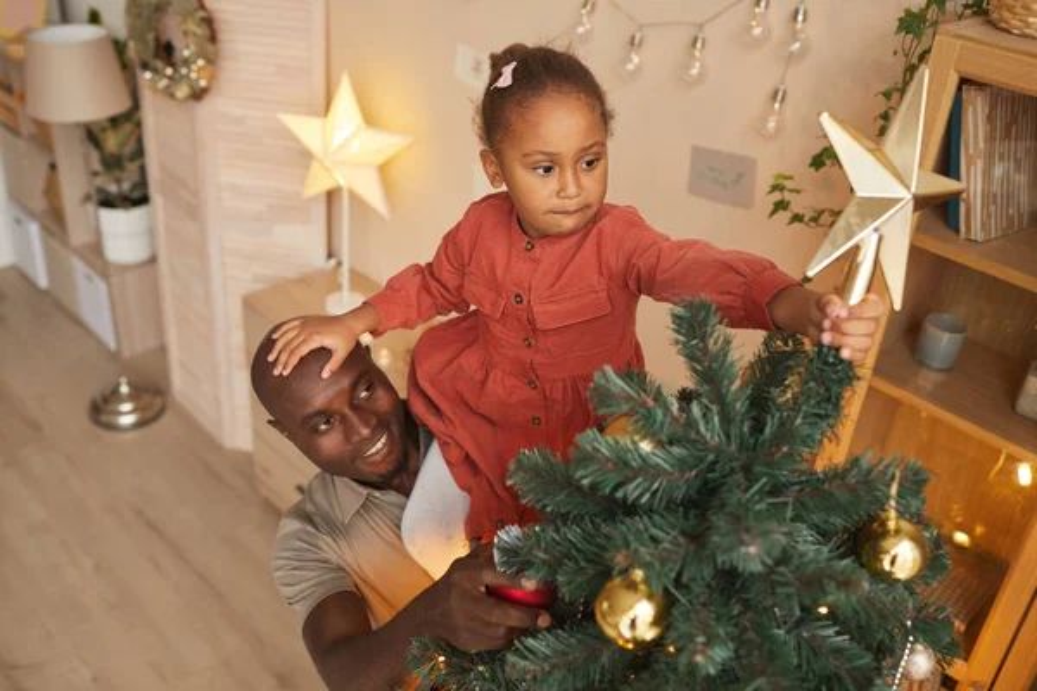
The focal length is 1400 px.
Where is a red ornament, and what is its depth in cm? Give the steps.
Location: (526, 596)
Edges: (486, 591), (553, 598)
Size in pixels = sqrt((553 - 486)**2 + (598 - 591)**2) = 67 px
Physical size ~ 7.4 cm
Depth = focal length * physical size / size in pixels = 1400 * 7.4 / 67 = 154.6 cm
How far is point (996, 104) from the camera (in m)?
2.08
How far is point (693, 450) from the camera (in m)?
1.37
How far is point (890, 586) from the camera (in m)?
1.40
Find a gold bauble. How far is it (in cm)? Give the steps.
Location: (631, 610)
Edges: (616, 577), (647, 645)
Size in pixels = sqrt((647 - 616)**2 + (645 - 577)**2) = 75 px
Physical size ~ 7.1 cm
Depth = focal length * physical size / size in pixels = 1400 * 7.1 / 75 = 132.5 cm
